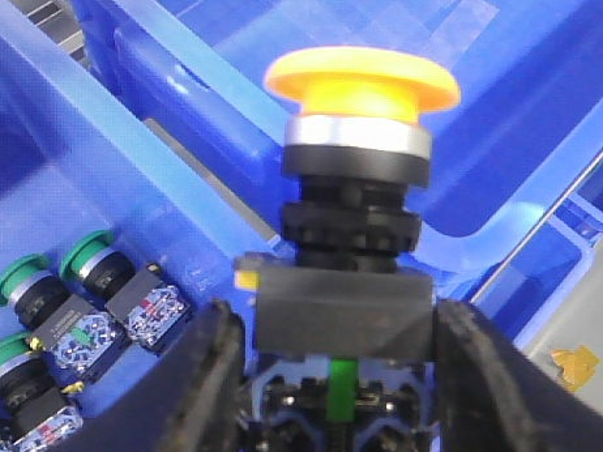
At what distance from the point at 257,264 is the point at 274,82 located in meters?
0.035

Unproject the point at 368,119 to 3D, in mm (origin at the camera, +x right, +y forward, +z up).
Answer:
(12, 113, 19)

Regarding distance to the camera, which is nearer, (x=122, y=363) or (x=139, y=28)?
(x=139, y=28)

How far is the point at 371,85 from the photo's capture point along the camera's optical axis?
11.5cm

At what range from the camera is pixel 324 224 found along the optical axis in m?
0.117

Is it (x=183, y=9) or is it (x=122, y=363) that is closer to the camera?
(x=122, y=363)

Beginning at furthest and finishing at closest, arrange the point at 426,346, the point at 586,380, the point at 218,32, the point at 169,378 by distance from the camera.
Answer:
the point at 586,380
the point at 218,32
the point at 426,346
the point at 169,378

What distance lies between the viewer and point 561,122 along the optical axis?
0.475 metres

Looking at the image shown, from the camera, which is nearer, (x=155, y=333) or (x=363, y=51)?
(x=363, y=51)

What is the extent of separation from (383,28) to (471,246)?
309mm

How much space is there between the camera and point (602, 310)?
127.8 centimetres

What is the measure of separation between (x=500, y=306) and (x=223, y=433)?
0.975 m

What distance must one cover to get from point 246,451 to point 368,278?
0.039m

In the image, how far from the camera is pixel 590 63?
0.501 metres

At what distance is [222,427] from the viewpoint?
0.105m

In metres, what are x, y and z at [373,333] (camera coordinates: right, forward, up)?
(0.013, 0.114, -0.019)

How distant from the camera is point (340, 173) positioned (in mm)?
114

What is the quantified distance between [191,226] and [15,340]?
0.161 metres

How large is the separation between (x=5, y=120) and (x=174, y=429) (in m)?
0.421

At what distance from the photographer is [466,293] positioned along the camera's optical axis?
1.101 ft

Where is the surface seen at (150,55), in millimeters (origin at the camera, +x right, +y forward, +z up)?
(-73, 314, 83)

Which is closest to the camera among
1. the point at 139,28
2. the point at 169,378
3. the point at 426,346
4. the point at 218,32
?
the point at 169,378

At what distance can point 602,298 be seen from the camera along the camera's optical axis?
1.290 metres
